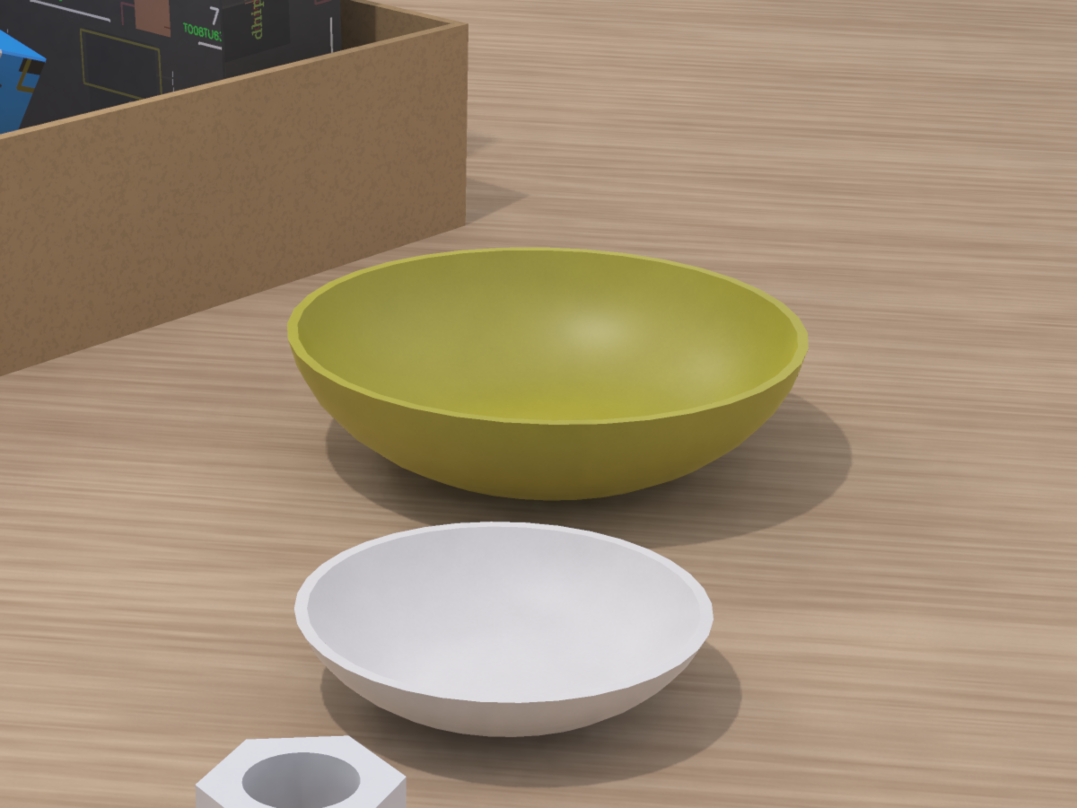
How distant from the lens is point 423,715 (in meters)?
0.634

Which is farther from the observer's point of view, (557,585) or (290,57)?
(290,57)

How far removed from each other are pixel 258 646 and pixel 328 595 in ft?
0.087

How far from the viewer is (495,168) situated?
3.572 ft

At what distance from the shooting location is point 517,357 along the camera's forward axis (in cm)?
86.0

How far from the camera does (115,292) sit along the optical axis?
0.894m

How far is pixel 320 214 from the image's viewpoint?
0.958 meters

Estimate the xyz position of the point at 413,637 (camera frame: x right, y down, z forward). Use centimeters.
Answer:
(-3.1, 5.8, 69.1)

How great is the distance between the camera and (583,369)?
85.7cm

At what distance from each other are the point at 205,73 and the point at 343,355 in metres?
0.176

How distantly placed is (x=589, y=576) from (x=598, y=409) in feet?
0.463

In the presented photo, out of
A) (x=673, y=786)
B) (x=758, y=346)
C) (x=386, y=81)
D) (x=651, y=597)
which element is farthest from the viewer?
(x=386, y=81)

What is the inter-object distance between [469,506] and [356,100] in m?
0.226

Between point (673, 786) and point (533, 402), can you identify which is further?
point (533, 402)

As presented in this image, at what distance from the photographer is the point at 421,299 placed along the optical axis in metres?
0.857

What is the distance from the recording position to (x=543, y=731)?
2.089 feet

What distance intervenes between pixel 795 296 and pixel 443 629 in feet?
0.970

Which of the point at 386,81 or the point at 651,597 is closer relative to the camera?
the point at 651,597

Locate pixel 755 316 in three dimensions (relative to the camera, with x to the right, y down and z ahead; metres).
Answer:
(0.065, -0.026, 0.834)

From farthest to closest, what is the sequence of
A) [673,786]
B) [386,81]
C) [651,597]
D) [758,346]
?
1. [386,81]
2. [758,346]
3. [651,597]
4. [673,786]

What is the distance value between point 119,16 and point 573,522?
312mm

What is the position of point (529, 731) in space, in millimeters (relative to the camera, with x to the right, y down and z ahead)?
(-2, 74, 636)

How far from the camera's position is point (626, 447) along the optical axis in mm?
741
